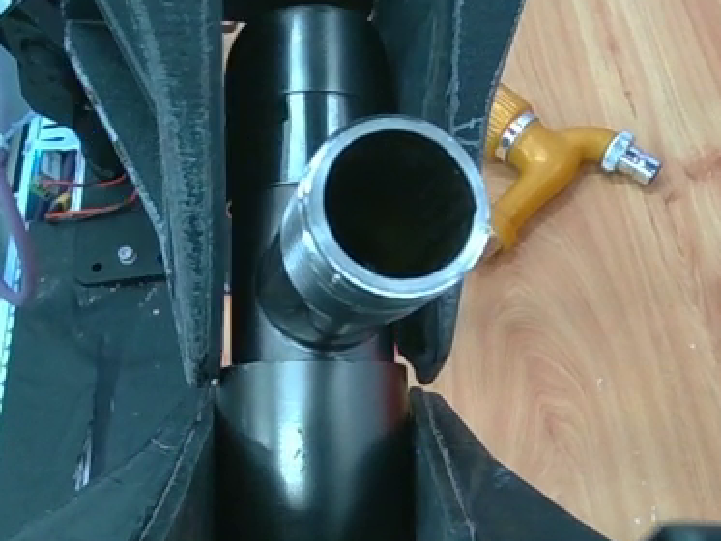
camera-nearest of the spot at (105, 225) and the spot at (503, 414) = spot at (503, 414)
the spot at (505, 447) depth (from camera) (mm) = 403
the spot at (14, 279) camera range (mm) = 486
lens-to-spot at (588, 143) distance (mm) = 461
